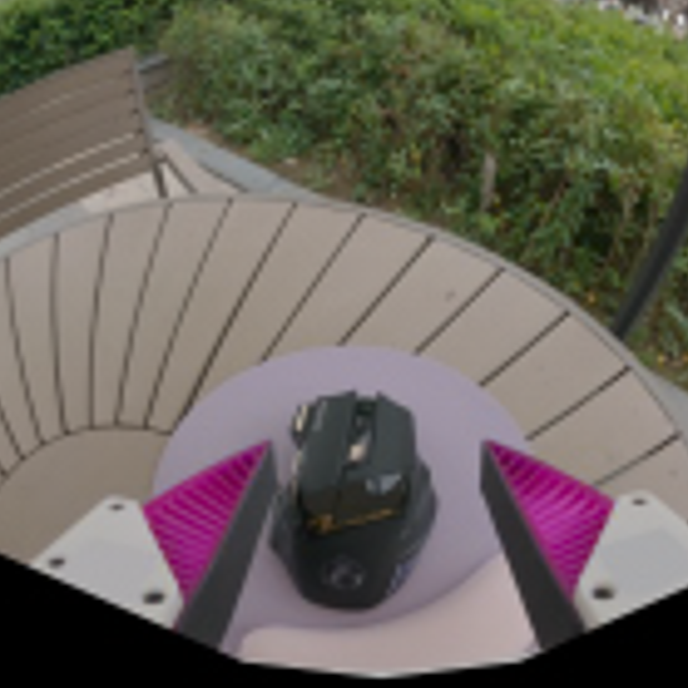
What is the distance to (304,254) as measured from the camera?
377 mm

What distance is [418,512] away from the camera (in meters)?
0.213

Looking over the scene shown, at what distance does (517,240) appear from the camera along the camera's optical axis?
4.578ft

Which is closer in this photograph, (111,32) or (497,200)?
(497,200)

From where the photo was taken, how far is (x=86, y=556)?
0.080m

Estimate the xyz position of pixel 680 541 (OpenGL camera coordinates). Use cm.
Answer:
(7.8, -5.2, -7.1)

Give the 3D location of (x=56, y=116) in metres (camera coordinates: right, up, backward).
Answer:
(-0.623, 0.442, -0.659)

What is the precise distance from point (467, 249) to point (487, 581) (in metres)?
0.292

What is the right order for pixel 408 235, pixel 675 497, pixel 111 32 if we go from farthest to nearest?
pixel 111 32 → pixel 408 235 → pixel 675 497

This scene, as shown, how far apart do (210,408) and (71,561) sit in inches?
7.84

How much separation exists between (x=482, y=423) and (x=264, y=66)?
2.191 m

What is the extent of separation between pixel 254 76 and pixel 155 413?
6.992ft

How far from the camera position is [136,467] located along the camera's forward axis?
0.247 meters

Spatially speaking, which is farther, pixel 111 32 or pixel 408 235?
pixel 111 32

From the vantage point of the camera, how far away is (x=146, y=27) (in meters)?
2.335

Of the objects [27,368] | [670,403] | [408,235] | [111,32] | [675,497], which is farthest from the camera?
[111,32]

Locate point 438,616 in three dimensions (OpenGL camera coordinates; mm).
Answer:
(42, -137, -179)

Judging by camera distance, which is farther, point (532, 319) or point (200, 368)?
point (532, 319)

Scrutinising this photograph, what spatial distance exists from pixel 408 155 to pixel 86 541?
1.670m

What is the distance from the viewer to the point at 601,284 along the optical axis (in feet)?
4.214

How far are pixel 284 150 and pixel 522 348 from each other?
1.948 meters

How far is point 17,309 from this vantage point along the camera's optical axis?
1.082 ft

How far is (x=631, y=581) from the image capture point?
65 millimetres
